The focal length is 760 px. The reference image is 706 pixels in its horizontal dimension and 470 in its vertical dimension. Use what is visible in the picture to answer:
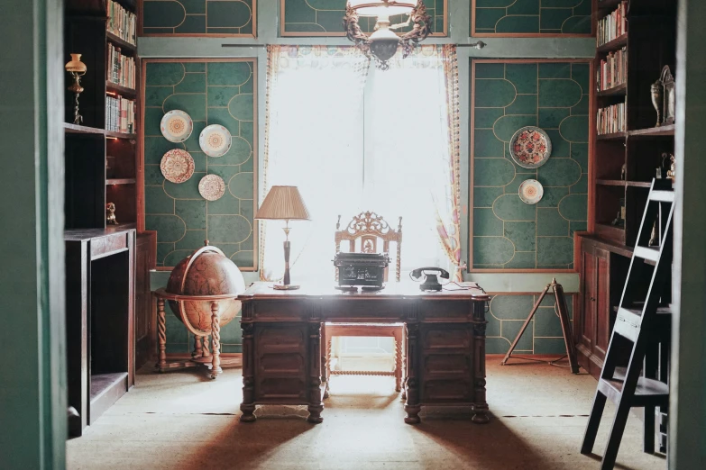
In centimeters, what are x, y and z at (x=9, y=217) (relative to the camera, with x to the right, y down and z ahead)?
(-103, -5, 229)

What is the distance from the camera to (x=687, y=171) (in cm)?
249

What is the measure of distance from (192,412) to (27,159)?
3578mm

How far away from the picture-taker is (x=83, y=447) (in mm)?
4773

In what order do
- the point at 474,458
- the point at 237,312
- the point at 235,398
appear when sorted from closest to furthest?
the point at 474,458
the point at 235,398
the point at 237,312

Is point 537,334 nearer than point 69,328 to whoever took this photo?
No

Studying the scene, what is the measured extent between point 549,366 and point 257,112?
3.56 m

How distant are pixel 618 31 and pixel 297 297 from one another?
3625 millimetres

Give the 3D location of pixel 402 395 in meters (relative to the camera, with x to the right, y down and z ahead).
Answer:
(0.38, 1.23, 5.84)

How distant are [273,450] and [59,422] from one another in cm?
252

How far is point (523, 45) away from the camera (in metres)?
7.02

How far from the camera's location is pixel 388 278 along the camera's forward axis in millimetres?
6555

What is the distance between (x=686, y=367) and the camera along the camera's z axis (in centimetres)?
252

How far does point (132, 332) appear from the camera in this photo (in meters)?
6.16

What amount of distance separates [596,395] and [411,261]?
292 cm

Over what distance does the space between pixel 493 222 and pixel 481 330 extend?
2.13 m

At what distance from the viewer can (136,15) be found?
7055mm

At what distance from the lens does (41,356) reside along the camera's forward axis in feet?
7.62

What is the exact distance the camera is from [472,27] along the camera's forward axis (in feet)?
23.1

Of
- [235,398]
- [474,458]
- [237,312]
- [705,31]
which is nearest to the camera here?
[705,31]

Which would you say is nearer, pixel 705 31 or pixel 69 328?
pixel 705 31

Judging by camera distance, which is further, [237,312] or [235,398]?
[237,312]

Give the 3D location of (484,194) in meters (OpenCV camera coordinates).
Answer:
(1.24, -0.38, 7.19)
